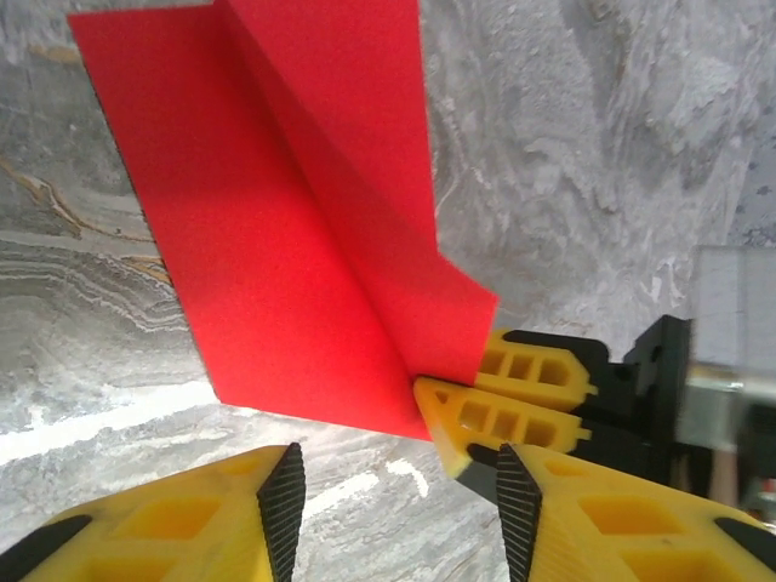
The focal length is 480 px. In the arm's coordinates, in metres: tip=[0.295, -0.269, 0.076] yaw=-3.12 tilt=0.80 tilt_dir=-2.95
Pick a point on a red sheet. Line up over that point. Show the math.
Red sheet: pixel (268, 120)
Spot straight below the gripper: (242, 364)
Gap right in the image: about 0.013 m
Gap up in the image: about 0.066 m
Image right, in the arm's axes = (cos(yaw), sin(yaw)) = (cos(-3.12), sin(-3.12)) = (-1.000, -0.022)
Image up, in the arm's axes = (-sin(yaw), cos(yaw)) = (0.022, -1.000)
Move = gap right * image right + gap up * image up = 0.013 * (-1.000, -0.022) + 0.066 * (0.022, -1.000) = (-0.012, -0.066) m
Goal = tip + move = (0.295, -0.269) + (-0.012, -0.066) = (0.283, -0.335) m
Distance to move = sqrt((-0.012)^2 + (-0.066)^2) = 0.067 m
Lined up already (within 0.02 m)? 0.067 >= 0.02, so no
